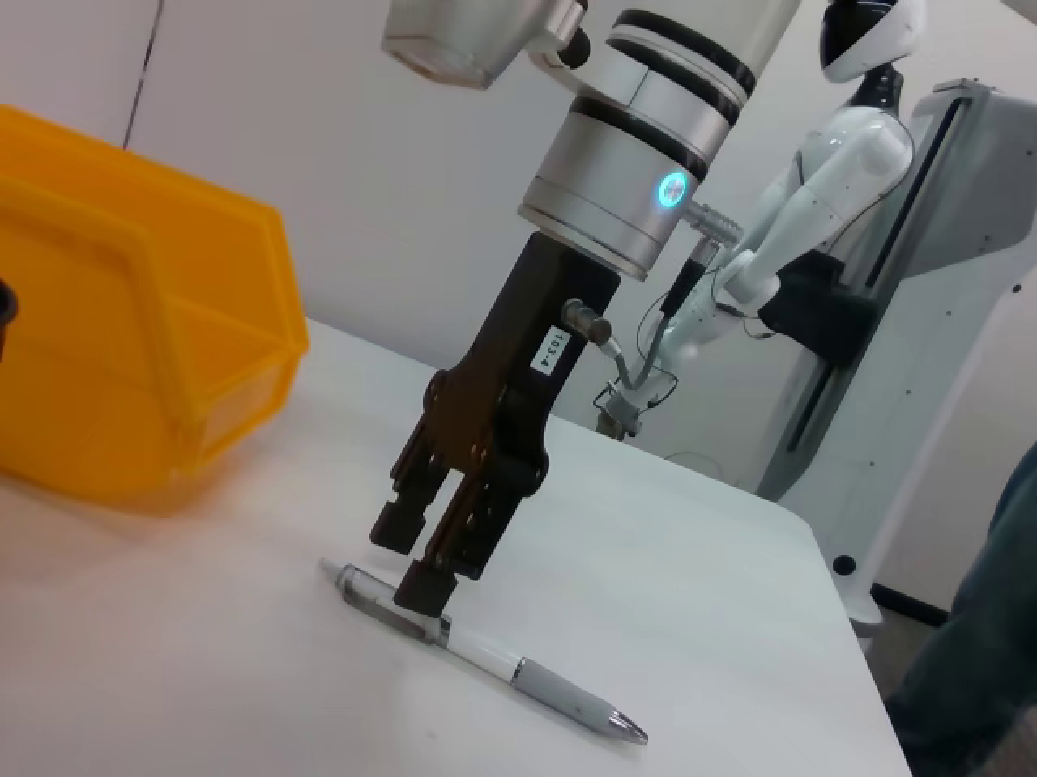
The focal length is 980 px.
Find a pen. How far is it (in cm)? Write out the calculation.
Location: (365, 591)
Endpoints: (321, 569), (647, 742)
Span in pixels = sqrt((647 - 321)**2 + (742 - 569)**2) = 369 px
True span ~ 15.1 cm
Depth = focal length * true span / span in pixels = 980 * 15.1 / 369 = 40.1 cm
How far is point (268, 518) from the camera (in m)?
0.449
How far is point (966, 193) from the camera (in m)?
1.847
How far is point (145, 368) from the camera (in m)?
0.378
